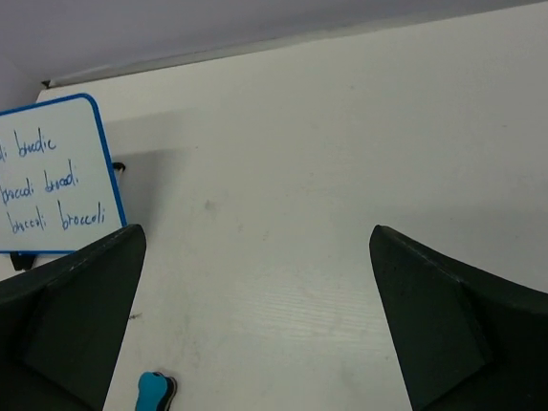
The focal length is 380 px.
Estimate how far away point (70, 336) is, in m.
0.092
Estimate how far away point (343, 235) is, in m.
0.413
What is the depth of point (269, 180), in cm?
48.2
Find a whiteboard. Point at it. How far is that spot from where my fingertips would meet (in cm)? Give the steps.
Where the fingertips would meet: at (249, 227), depth ≈ 14.9 cm
Whiteboard: at (34, 162), depth ≈ 51.0 cm
Forward = object depth - fingertip depth = 51.0 - 14.9 = 36.1 cm
Right of the fingertips ≈ -30.1 cm
Down from the fingertips ≈ -4.4 cm
Distance = sqrt(forward^2 + right^2 + down^2) = sqrt(36.1^2 + (-30.1)^2 + (-4.4)^2) = 47.2 cm
